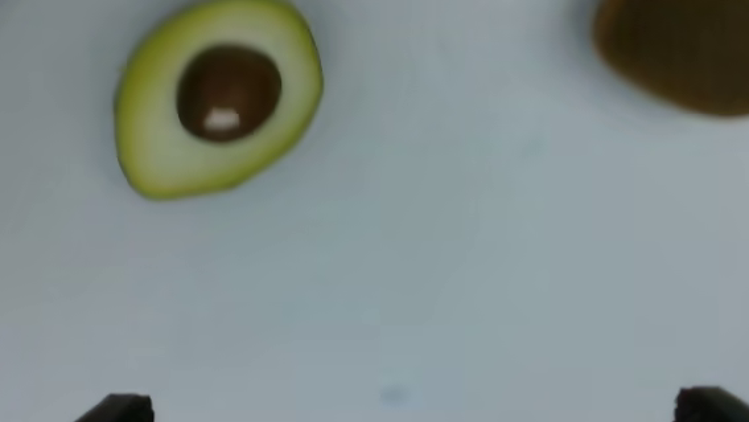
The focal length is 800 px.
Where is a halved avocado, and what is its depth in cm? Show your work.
Pixel: (218, 94)
Edges: (117, 120), (319, 69)
Span in pixels = sqrt((319 - 117)^2 + (120 - 69)^2) = 208 px
Real span ≈ 7.4 cm
Distance = focal length * real span / span in pixels = 800 * 7.4 / 208 = 28.5 cm
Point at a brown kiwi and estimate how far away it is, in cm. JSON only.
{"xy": [698, 32], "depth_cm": 29.8}
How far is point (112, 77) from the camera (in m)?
0.319
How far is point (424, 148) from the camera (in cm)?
32.8
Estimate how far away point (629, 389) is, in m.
0.353
